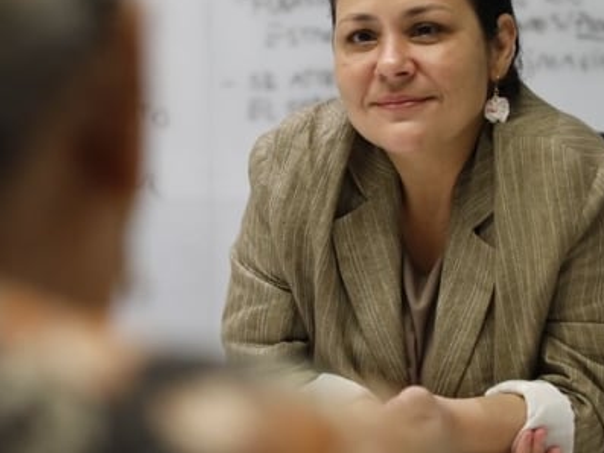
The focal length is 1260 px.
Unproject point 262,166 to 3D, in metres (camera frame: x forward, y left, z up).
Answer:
(1.70, 0.05, 0.08)

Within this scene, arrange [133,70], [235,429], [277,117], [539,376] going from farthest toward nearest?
[277,117] → [539,376] → [133,70] → [235,429]

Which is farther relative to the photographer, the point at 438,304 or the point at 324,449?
the point at 438,304

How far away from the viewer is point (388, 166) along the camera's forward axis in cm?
169

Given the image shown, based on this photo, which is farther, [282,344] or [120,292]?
[282,344]

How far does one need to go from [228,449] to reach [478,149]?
55.1 inches

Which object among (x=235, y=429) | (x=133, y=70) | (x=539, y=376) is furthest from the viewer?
(x=539, y=376)

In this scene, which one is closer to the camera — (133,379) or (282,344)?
(133,379)

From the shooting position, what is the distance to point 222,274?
289 cm

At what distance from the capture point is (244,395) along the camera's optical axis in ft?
1.03

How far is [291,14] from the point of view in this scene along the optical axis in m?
2.77

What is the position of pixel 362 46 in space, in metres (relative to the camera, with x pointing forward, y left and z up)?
(1.62, -0.08, 0.23)

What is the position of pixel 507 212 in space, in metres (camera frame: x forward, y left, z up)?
(1.57, -0.26, 0.02)

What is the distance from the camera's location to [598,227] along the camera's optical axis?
1548mm

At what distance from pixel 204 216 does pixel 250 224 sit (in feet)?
3.95

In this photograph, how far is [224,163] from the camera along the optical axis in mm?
2855

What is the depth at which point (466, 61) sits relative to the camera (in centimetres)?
161

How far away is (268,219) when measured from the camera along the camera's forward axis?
167 centimetres

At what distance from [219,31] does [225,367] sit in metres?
2.55

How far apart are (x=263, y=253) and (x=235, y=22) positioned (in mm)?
1252

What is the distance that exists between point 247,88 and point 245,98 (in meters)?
0.02

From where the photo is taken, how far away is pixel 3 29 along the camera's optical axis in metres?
0.32

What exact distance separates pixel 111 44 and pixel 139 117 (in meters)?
0.03
